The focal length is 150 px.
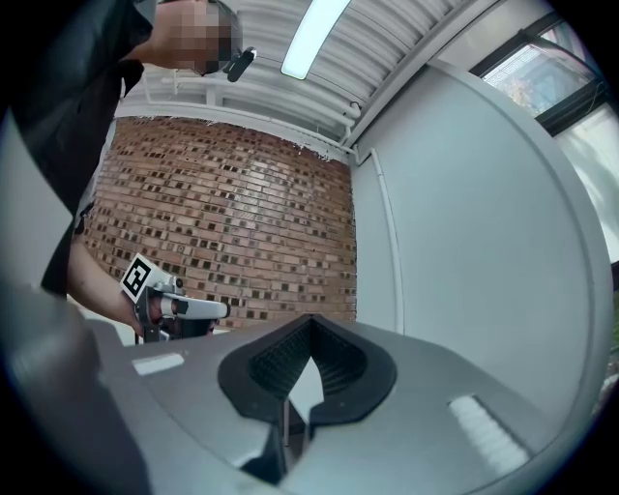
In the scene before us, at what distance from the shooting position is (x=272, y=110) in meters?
1.33

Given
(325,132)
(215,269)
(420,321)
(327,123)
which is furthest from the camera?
(325,132)

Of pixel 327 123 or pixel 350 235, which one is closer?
pixel 350 235

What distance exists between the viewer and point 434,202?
64.4cm

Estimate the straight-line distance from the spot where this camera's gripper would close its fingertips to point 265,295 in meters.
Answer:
0.82

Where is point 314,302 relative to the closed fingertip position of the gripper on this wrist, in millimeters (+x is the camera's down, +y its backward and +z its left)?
(345, -837, -14)

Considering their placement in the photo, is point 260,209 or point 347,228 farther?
point 347,228

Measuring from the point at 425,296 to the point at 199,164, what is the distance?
167.9cm

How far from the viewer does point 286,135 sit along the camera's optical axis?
1294 mm

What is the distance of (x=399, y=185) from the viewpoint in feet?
2.91

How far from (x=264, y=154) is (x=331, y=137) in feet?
3.37

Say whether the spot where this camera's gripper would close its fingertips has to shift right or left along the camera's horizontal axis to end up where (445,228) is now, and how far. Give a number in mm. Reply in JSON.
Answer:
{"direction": "right", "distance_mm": 655}

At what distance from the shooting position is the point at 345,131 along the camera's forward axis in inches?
48.95

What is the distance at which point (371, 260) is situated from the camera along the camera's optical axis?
3.352 feet

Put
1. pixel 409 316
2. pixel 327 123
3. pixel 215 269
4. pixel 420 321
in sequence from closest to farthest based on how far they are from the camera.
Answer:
pixel 420 321 < pixel 409 316 < pixel 215 269 < pixel 327 123

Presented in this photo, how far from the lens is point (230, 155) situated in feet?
3.24

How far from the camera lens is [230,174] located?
945 millimetres

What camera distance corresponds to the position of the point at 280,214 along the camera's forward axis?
102.5 centimetres

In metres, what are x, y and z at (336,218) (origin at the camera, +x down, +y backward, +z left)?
(-0.204, -1.222, -0.189)

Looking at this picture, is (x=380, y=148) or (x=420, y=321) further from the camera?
(x=380, y=148)

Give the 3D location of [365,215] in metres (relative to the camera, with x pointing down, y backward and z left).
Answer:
(-0.236, -1.188, -0.433)

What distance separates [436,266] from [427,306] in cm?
20.6

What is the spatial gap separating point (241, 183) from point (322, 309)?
1.07 metres

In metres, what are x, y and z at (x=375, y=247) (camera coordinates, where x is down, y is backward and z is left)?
(0.036, -1.014, -0.448)

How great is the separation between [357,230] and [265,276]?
84.1 cm

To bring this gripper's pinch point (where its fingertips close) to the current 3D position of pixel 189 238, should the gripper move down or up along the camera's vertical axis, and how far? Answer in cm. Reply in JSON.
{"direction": "up", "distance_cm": 8.1}

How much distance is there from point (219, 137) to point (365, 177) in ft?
4.50
